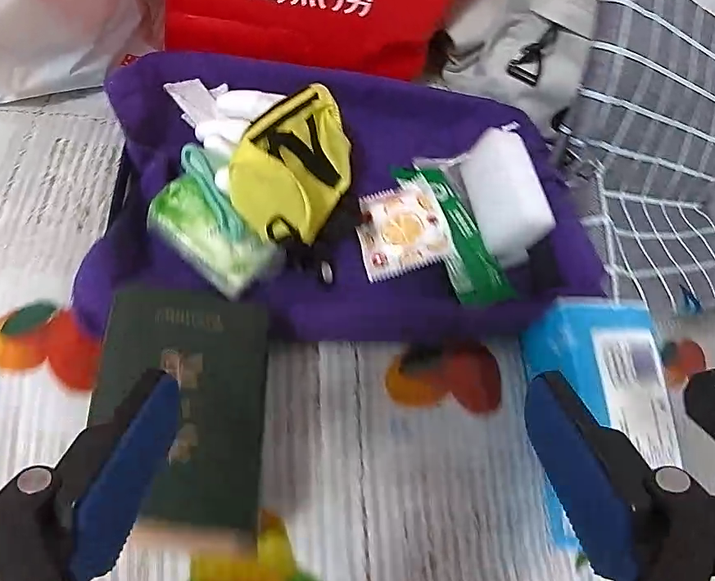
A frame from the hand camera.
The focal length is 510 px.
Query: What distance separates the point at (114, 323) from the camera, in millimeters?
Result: 215 millimeters.
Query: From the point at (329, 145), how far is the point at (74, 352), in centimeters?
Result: 20.8 centimeters.
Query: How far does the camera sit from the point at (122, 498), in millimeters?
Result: 79 millimeters.
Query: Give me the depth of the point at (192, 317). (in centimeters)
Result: 22.6 centimeters.
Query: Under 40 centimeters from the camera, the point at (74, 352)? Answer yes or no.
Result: Yes.
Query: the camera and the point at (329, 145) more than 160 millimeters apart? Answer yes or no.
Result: Yes.
